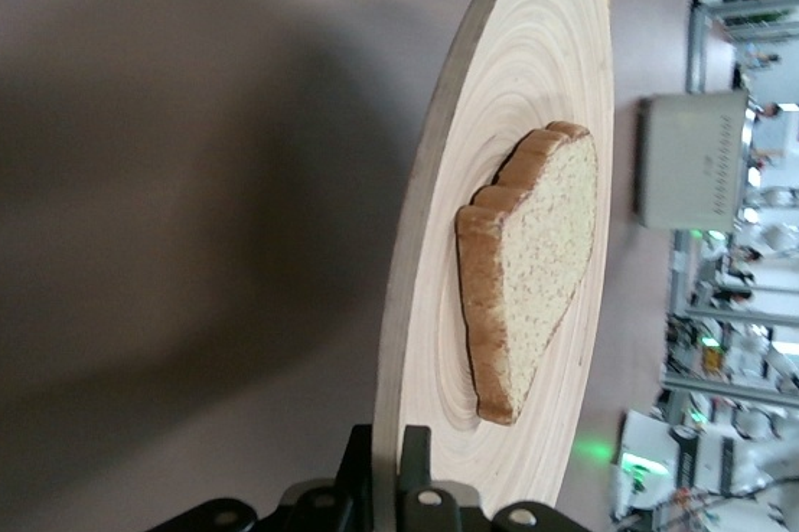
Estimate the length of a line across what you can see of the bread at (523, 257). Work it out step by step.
True size ≈ 12.1 cm
Edges: (517, 419), (529, 132)
Size in the image = √((529 - 517)² + (419 - 132)²) = 287 px
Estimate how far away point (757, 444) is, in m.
1.081
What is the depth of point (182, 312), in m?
0.205
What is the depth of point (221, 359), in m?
0.223
